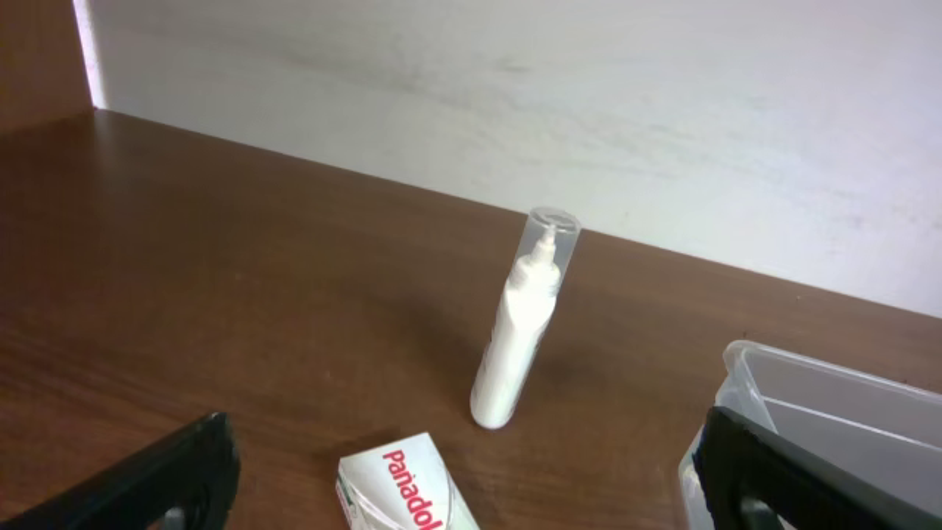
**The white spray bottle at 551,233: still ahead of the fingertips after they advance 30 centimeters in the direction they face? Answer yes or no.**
No.

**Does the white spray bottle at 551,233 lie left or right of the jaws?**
Right.

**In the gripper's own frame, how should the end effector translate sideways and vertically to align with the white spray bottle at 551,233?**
Right by 4.2 centimeters, down by 2.5 centimeters.

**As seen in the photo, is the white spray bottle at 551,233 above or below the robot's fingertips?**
Above.

